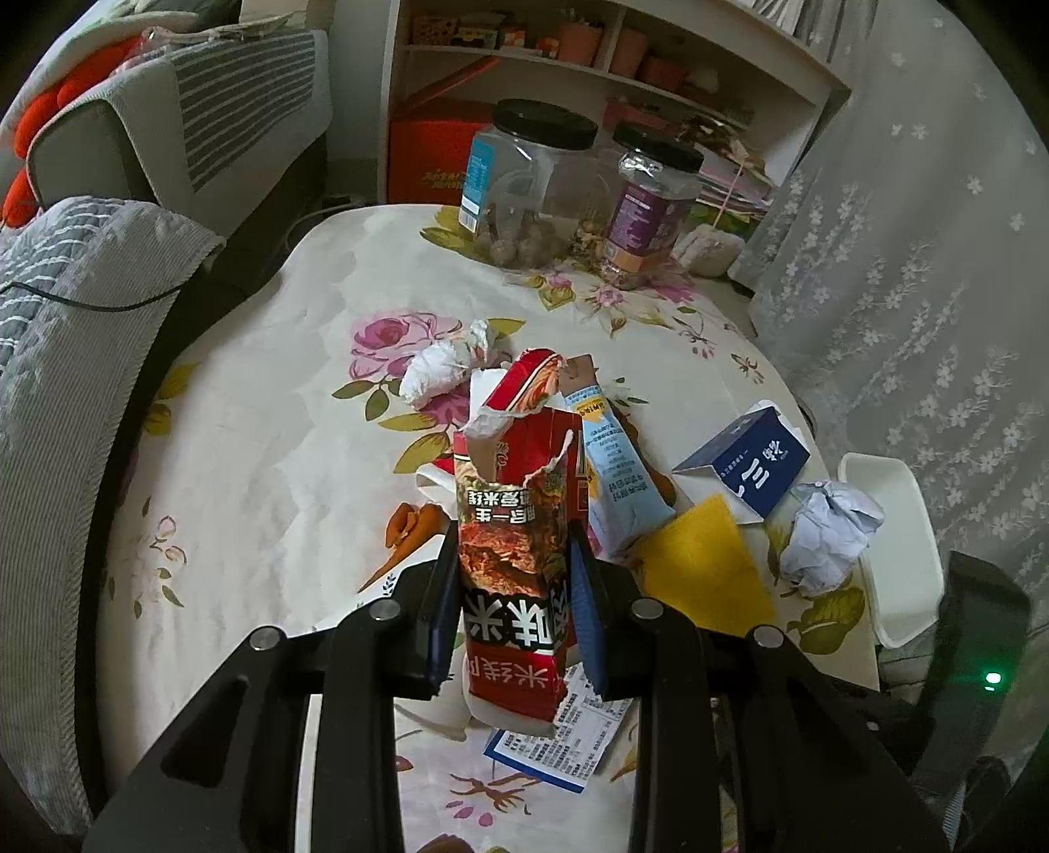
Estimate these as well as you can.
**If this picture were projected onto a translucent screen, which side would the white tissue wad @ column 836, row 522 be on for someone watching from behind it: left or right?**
left

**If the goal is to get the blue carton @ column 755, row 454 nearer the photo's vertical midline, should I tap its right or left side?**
right

